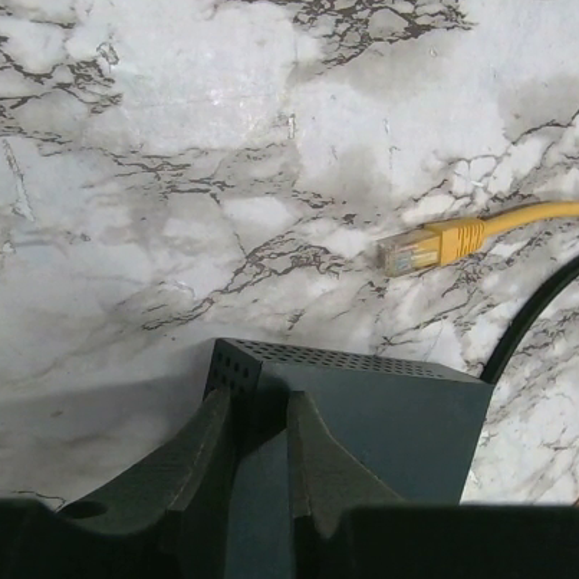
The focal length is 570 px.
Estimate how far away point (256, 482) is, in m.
0.150
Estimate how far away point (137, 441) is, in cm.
15.7
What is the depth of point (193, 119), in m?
0.143
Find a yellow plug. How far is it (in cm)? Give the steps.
Pixel: (434, 243)
Edge pixels: (428, 224), (439, 264)
Apparent span = √((439 - 428)² + (264 - 224)²) = 41 px
Real span ≈ 1.4 cm
Depth = focal length · real span / apparent span = 570 · 1.4 / 41 = 19.5 cm
